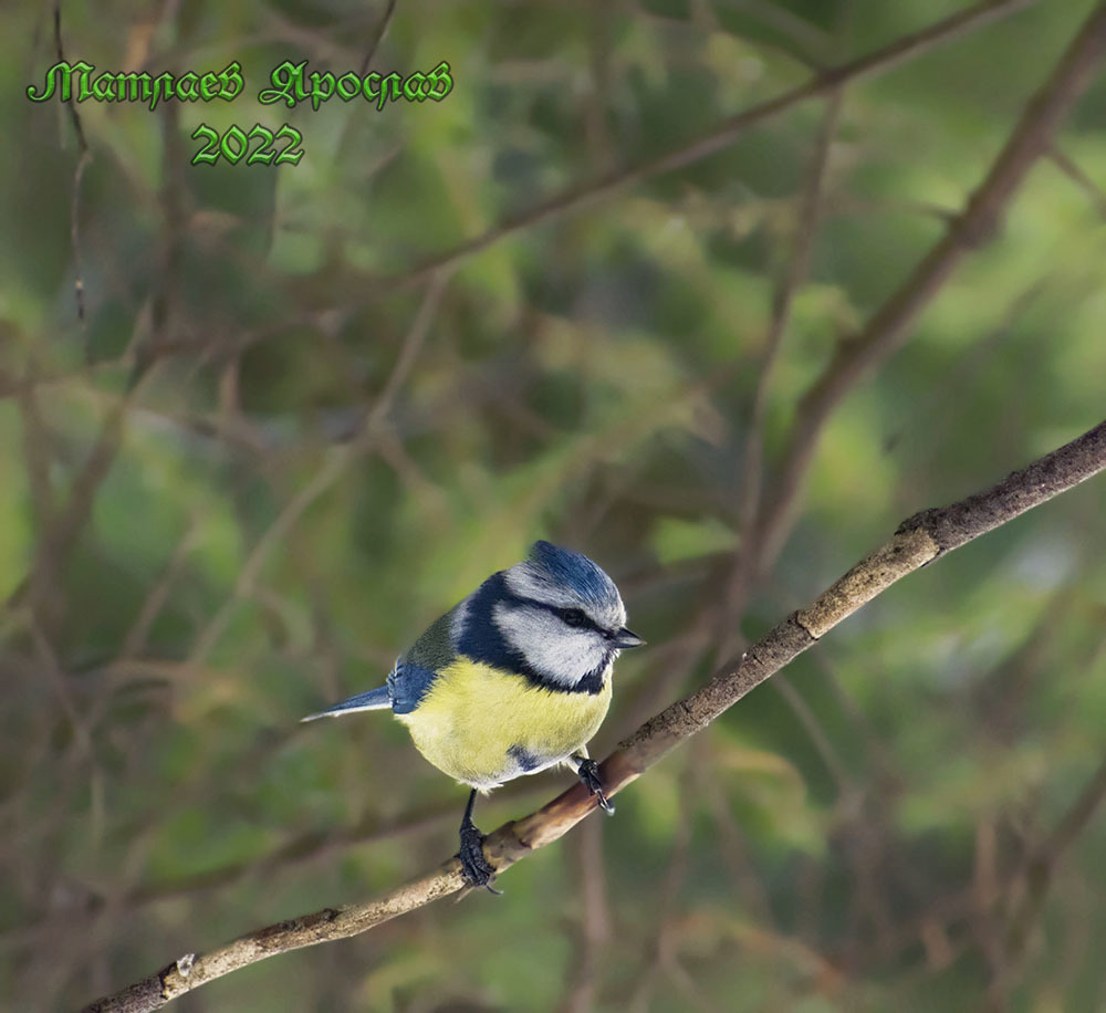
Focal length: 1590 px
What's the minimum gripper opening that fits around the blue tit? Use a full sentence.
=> The width of the blue tit is 6.0 centimeters.
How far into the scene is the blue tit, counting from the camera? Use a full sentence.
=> From the lens, the blue tit is about 37.9 centimeters away.
